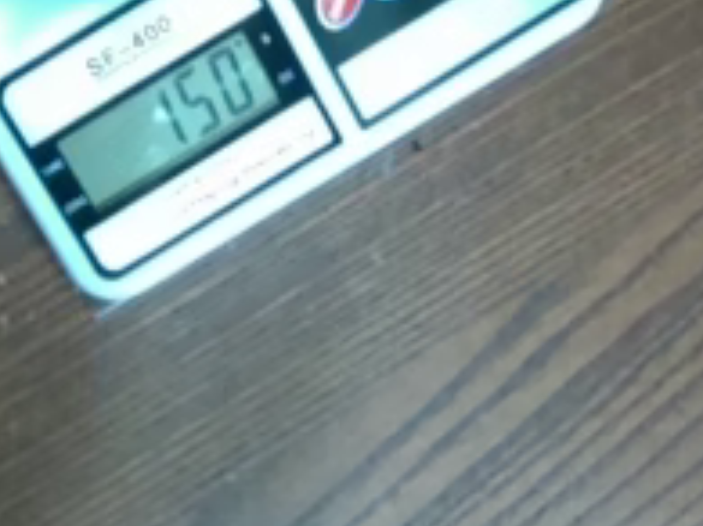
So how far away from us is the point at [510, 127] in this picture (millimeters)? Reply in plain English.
The camera is separated from the point at [510, 127] by 323 mm.

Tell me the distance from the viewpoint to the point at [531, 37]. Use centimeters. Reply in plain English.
The point at [531, 37] has a depth from the camera of 30.6 cm.

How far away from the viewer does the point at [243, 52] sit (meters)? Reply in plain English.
The distance from the camera to the point at [243, 52] is 0.286 m.

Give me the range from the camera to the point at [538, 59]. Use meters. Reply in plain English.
From the viewpoint of this photo, the point at [538, 59] is 0.323 m away.

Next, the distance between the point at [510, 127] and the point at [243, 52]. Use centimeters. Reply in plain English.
A straight line from the point at [510, 127] to the point at [243, 52] would be 7.8 cm long.

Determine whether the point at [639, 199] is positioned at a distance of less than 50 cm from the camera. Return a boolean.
true

